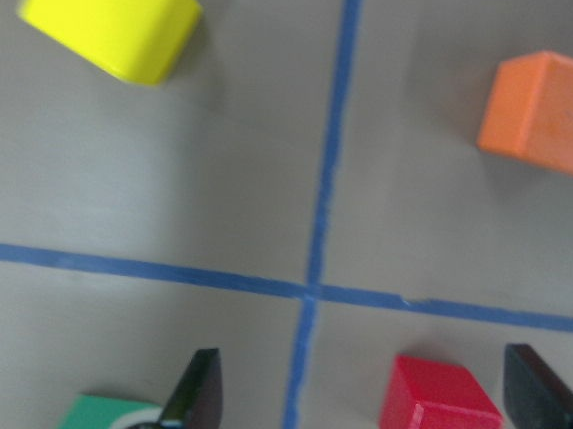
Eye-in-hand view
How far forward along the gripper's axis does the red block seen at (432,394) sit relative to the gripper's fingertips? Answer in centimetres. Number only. 8.4
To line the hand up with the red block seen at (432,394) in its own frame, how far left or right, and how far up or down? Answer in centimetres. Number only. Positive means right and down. [4.6, 6.2]
